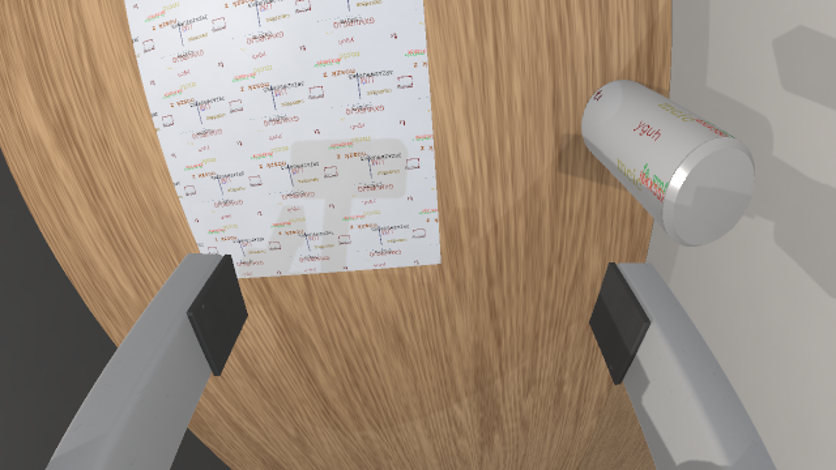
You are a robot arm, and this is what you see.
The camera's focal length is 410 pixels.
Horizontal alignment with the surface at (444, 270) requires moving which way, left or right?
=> Right.
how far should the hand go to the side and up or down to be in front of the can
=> Right: 12.3 cm, up: 0.6 cm.
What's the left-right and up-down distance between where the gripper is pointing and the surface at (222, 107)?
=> Left: 14.2 cm, up: 0.9 cm.
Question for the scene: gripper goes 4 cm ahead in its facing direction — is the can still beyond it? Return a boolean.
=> True
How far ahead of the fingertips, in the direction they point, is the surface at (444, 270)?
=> Approx. 20.2 cm.
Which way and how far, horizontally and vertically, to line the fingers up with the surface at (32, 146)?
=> Left: 36.5 cm, up: 0.4 cm.
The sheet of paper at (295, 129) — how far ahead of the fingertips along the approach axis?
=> Approx. 19.1 cm.
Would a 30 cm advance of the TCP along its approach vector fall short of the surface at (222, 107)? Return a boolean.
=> False
